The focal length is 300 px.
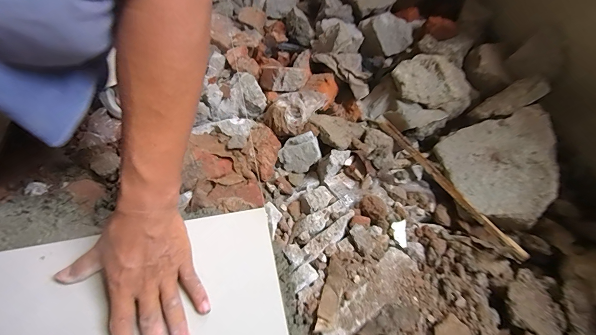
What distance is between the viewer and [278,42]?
0.621 meters

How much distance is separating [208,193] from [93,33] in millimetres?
256

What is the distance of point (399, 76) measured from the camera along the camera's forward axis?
495mm

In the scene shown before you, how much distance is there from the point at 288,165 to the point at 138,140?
0.269 m

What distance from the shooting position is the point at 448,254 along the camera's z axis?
1.323ft

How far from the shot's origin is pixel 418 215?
1.473 feet

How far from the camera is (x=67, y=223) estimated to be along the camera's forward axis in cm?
35.2

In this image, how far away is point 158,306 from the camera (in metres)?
0.308

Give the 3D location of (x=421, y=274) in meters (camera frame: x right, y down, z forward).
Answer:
(0.163, 0.142, 0.403)

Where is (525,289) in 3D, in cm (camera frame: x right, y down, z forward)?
(28.5, 15.3, 38.1)

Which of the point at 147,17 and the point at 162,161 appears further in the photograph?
the point at 162,161

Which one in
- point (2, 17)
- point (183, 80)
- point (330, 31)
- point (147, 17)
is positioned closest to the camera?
point (2, 17)

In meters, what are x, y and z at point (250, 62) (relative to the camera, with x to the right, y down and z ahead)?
(-0.087, -0.192, 0.556)

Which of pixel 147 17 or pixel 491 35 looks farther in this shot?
pixel 491 35

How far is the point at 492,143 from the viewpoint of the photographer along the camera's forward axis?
45.4 cm

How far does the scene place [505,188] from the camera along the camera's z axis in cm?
42.2

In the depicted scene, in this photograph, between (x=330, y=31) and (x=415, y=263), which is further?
(x=330, y=31)

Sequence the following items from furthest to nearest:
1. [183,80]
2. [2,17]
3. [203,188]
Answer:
1. [203,188]
2. [183,80]
3. [2,17]

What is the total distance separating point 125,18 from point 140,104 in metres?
0.065

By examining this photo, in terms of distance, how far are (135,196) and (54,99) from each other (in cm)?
10.2

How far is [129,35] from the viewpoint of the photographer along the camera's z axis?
234 millimetres

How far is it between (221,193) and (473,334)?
366 mm
